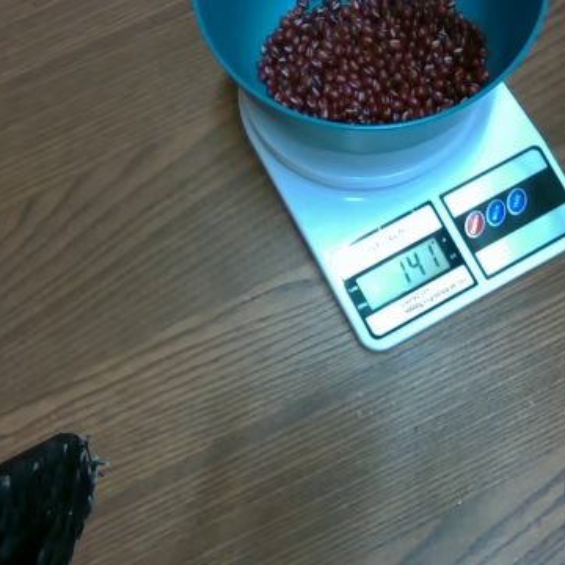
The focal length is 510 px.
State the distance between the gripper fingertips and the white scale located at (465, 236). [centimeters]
22.1 cm.

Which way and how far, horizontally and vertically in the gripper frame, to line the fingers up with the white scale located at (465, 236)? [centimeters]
Right by 7.3 cm and down by 3.3 cm.

